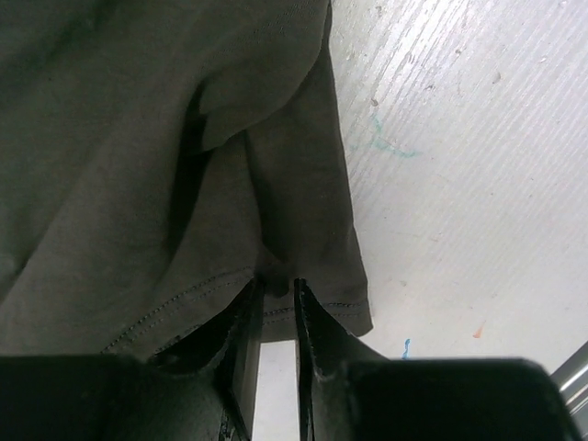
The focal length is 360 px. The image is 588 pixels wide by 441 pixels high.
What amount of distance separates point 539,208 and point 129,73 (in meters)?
0.16

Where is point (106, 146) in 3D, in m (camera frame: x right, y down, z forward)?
(-0.065, -0.026, 0.118)

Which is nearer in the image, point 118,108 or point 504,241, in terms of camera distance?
point 118,108

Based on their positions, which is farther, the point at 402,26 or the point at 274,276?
the point at 274,276

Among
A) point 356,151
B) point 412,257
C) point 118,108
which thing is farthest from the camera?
point 412,257

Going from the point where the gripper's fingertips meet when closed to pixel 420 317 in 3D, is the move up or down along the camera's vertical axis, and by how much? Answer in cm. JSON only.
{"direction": "down", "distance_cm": 2.1}

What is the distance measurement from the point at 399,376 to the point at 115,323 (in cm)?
14.1

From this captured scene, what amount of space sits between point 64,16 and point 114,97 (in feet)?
0.08

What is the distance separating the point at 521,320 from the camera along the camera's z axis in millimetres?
174

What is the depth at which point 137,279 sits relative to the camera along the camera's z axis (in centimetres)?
13.7

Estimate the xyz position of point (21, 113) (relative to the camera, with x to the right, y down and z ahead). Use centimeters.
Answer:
(-9.0, -3.6, 11.5)

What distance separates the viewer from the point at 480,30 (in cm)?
11.9

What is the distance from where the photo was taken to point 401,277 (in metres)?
0.16

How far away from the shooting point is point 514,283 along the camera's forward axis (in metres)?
0.16

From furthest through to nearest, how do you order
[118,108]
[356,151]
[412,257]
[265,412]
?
[265,412] > [412,257] > [356,151] > [118,108]

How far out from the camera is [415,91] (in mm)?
127

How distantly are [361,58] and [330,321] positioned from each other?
0.09 metres

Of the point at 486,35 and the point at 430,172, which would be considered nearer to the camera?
the point at 486,35

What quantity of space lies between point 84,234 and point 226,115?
65 mm

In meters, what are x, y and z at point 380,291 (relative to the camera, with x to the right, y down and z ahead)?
(0.037, 0.032, 0.166)

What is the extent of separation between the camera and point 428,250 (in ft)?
0.51

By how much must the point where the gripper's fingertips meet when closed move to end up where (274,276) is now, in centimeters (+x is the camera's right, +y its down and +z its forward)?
(-0.3, -0.2, 0.2)

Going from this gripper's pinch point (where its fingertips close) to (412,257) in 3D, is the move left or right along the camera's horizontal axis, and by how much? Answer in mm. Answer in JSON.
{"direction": "right", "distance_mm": 58}

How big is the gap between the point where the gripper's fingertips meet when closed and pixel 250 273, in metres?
0.01

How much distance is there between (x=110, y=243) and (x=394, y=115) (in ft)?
0.37

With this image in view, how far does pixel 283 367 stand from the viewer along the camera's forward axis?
0.19 metres

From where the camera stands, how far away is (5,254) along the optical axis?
0.13m
